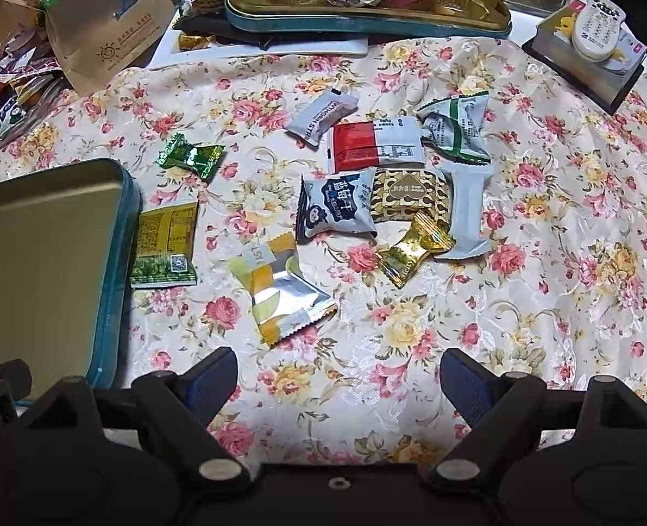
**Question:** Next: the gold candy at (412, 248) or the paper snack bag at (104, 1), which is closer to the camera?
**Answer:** Pretty sure it's the gold candy.

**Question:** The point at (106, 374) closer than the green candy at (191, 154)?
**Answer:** Yes

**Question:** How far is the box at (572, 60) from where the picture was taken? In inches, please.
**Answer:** Roughly 13.2 inches from the viewpoint.

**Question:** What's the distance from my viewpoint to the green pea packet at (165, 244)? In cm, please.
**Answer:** Roughly 29.1 centimeters from the viewpoint.

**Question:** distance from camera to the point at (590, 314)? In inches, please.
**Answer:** Around 10.3 inches.

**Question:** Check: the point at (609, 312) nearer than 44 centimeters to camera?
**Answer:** Yes

